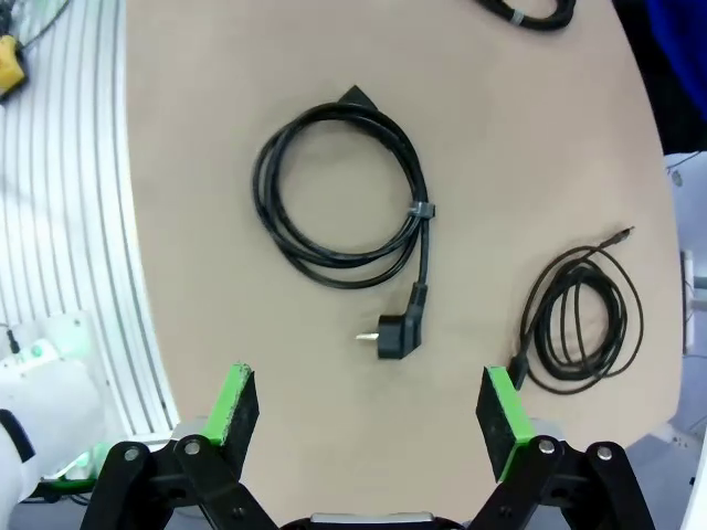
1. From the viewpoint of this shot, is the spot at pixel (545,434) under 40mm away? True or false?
false
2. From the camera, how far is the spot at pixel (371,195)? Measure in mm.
approx. 336mm
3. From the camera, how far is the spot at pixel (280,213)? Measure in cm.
approx. 32.2cm
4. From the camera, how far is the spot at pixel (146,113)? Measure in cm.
approx. 30.7cm
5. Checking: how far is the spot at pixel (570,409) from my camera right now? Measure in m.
approx. 0.375m
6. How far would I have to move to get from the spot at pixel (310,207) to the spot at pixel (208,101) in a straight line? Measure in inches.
approx. 5.3in
